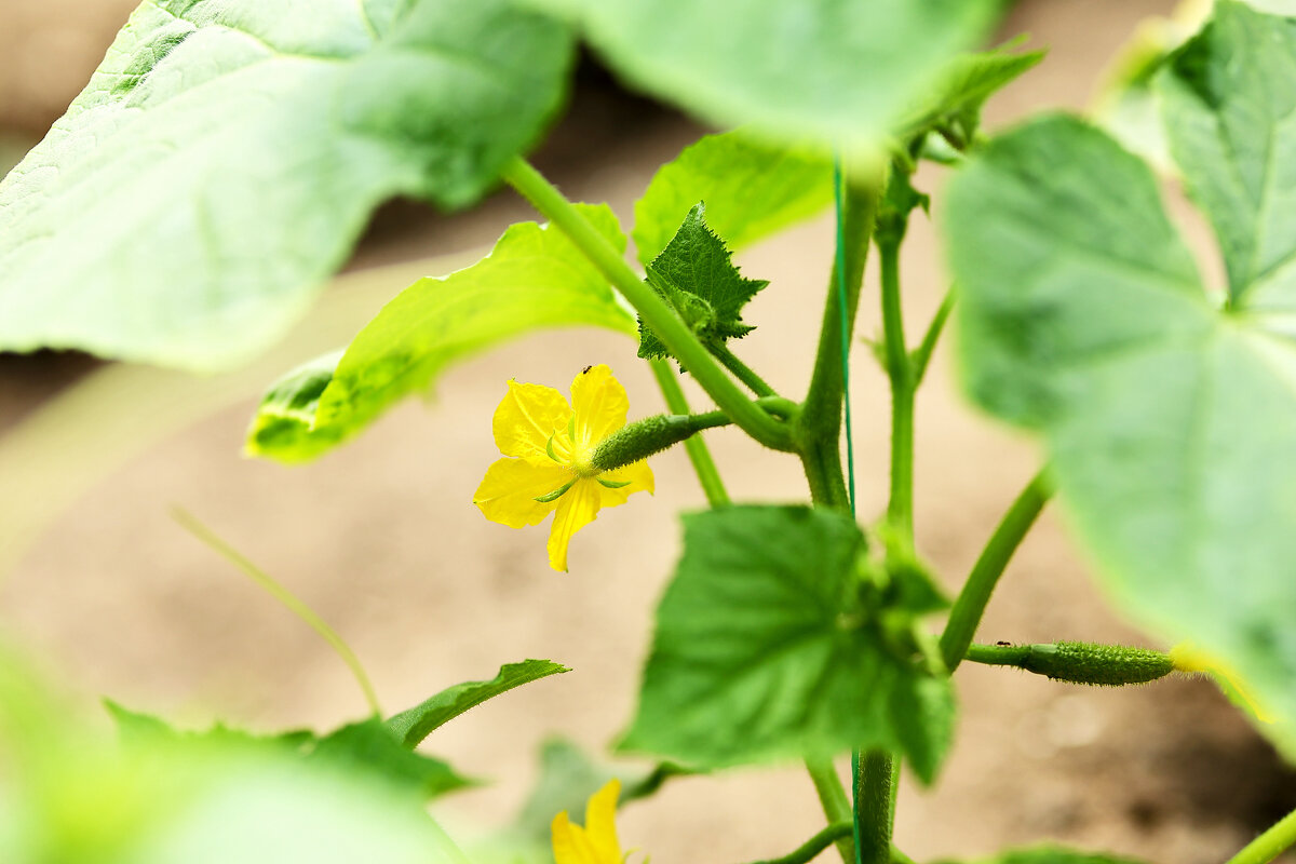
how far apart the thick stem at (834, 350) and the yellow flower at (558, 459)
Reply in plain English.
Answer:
~8.2 cm
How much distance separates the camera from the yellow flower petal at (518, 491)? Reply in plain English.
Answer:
I'd say 39.0 cm.
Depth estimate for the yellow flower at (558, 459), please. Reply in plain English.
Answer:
I'd estimate 38.2 cm.
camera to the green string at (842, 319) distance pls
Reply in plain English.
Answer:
I'd say 32.3 cm.
